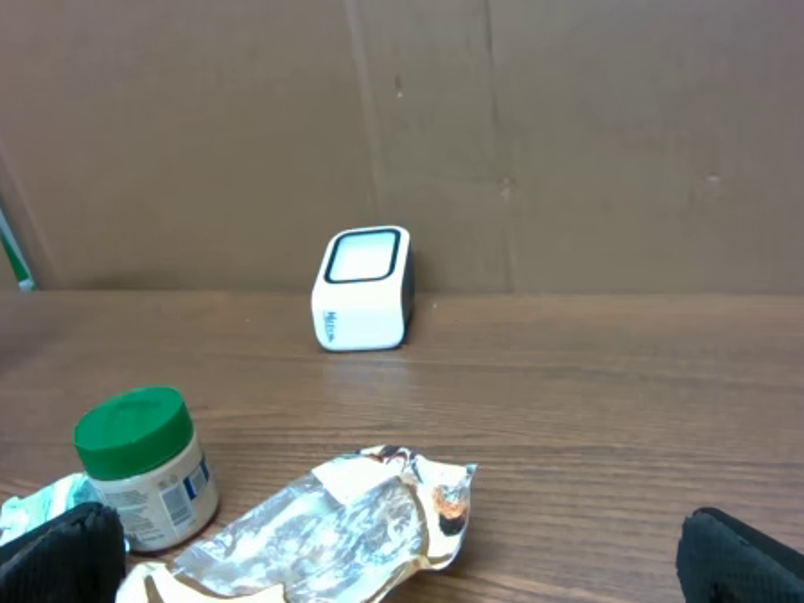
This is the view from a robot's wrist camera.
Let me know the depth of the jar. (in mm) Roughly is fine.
332
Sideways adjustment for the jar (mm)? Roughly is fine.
left 146
